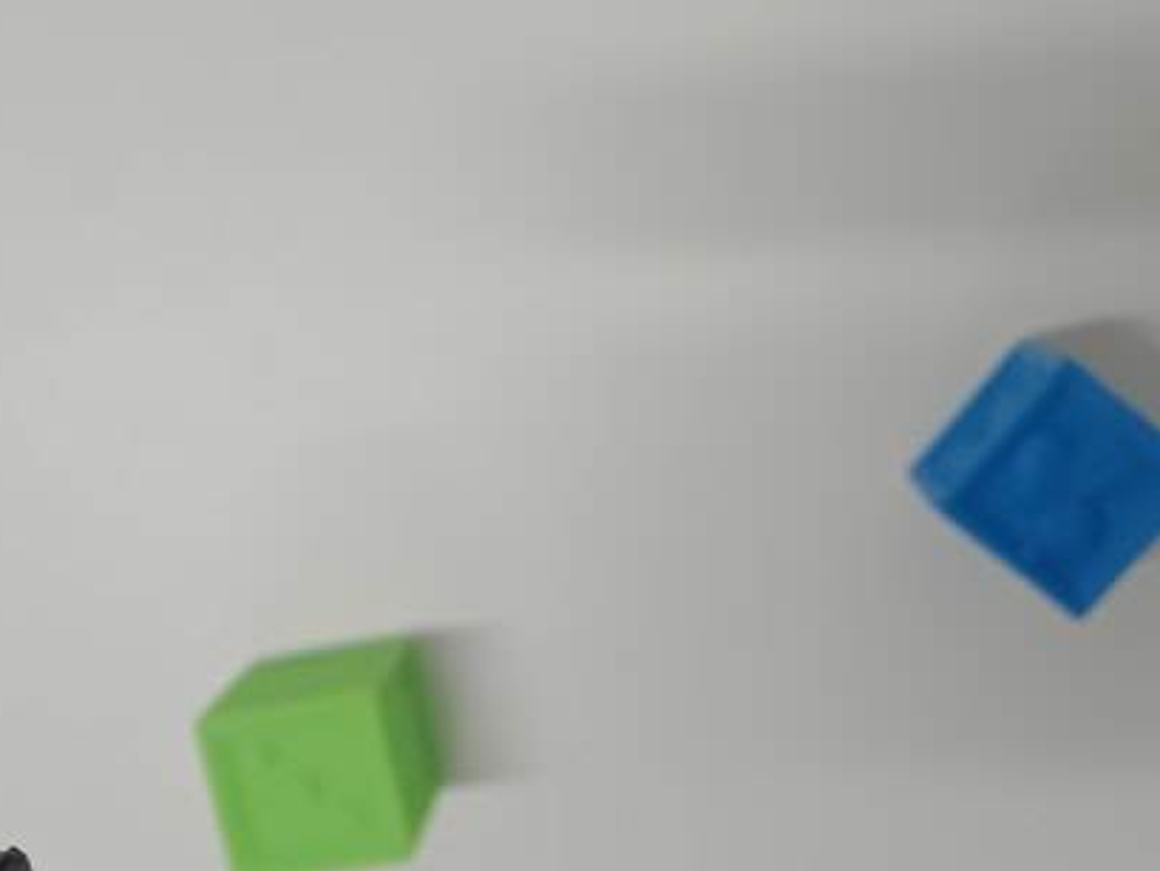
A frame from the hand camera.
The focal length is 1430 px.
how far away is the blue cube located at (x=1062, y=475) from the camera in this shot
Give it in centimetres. I'd estimate 39.9 cm.
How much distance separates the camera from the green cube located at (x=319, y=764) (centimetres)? It's 42.3 cm away.
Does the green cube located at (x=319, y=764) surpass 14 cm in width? No
